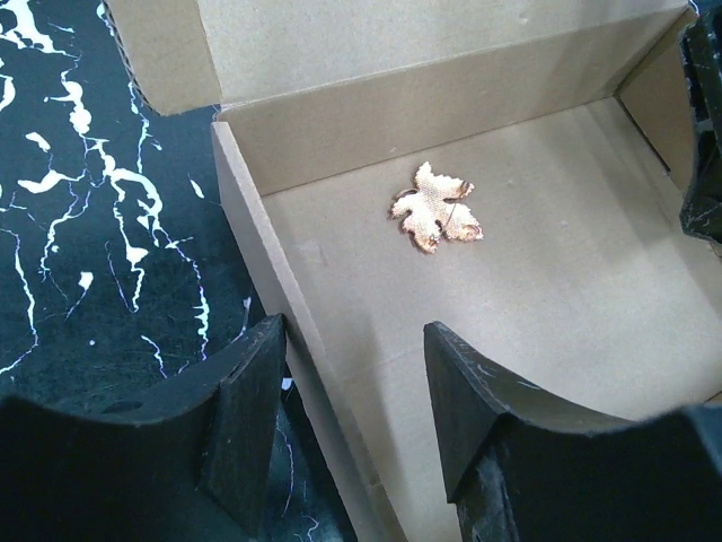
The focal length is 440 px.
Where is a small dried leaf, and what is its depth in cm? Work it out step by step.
Pixel: (432, 217)
Edges: (412, 188), (474, 240)
Span in the image = √((474 − 412)² + (240 − 188)²) = 81 px
Real span ≈ 4.0 cm
Distance = focal length × real span / span in the image = 440 × 4.0 / 81 = 21.7 cm
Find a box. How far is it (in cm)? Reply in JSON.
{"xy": [584, 293], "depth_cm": 22.6}
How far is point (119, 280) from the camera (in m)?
0.178
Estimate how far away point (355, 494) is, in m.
0.130
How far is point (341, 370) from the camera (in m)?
0.187
